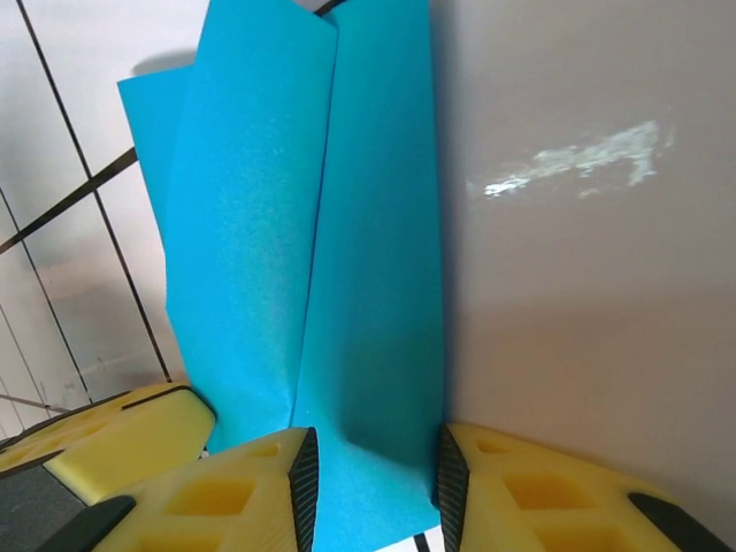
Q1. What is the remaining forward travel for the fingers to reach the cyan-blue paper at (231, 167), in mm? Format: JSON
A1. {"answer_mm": 29}

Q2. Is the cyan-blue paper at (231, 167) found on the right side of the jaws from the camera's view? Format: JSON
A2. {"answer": false}

